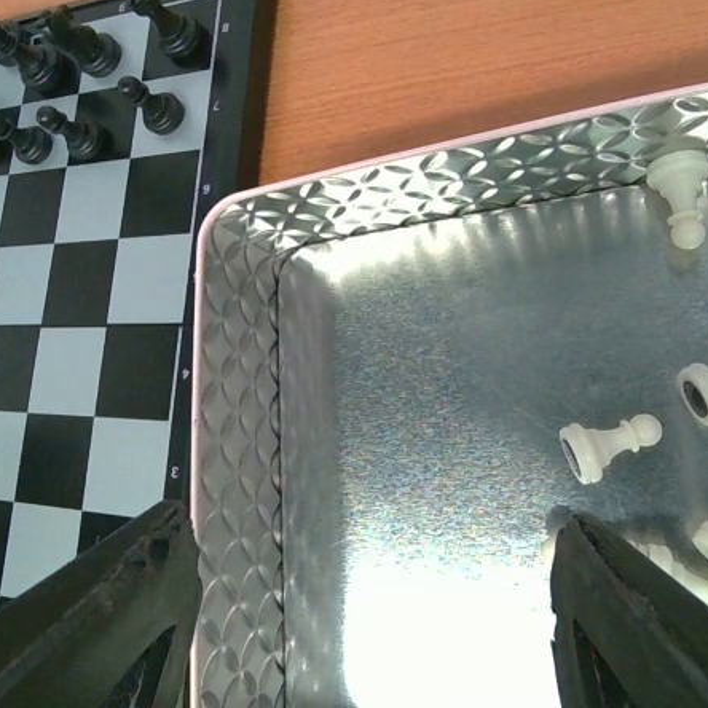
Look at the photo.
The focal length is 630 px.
**Question:** From the tips of the fingers, how far forward along the approach axis is the board seen at <27, 302>?
[A] 142 mm
[B] 305 mm
**Answer:** [A] 142 mm

**Question:** Does the TCP fall short of the shallow metal tin seen at <393, 369> after 43 mm along its heading?
[A] Yes
[B] No
**Answer:** [A] Yes

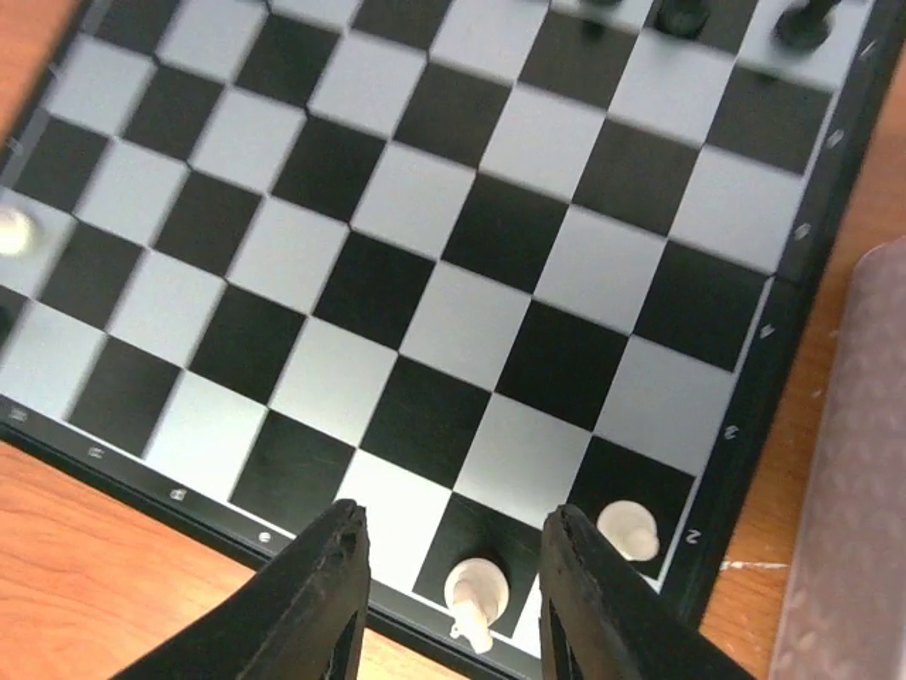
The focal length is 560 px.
**Question:** From the tips of the fingers, how far forward along the approach axis is the board seen at <463, 268>?
[A] 143 mm
[B] 95 mm
[C] 215 mm
**Answer:** [B] 95 mm

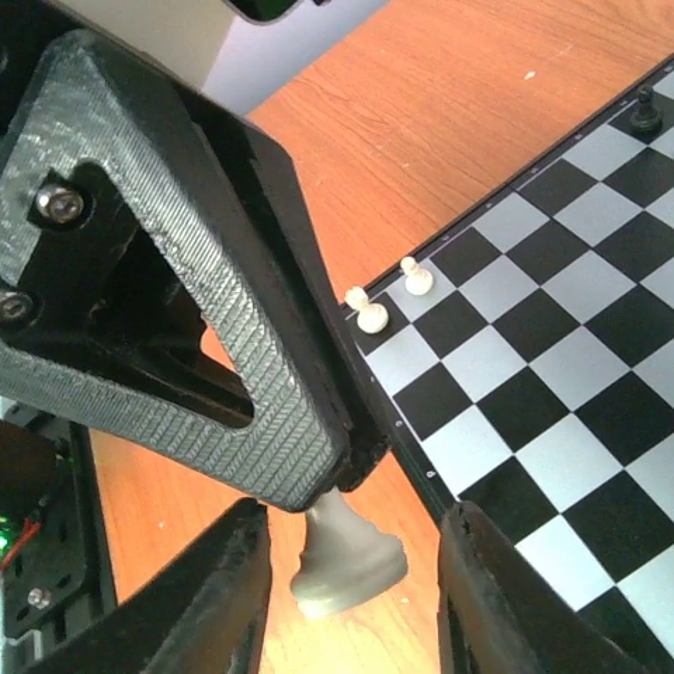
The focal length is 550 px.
**Question:** From the tips of the fingers, how far forward along the approach axis is the board seen at <593, 378>?
[A] 92 mm
[B] 139 mm
**Answer:** [B] 139 mm

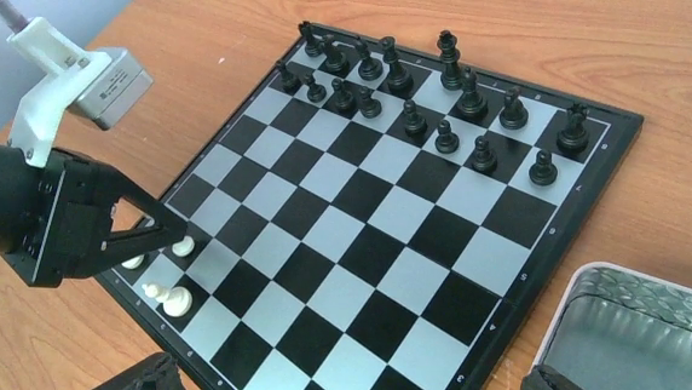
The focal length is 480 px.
**Question:** From the tips of the fingers, how far forward along the approach axis is the board seen at <363, 271>?
[A] 171 mm
[B] 57 mm
[C] 99 mm
[D] 33 mm
**Answer:** [A] 171 mm

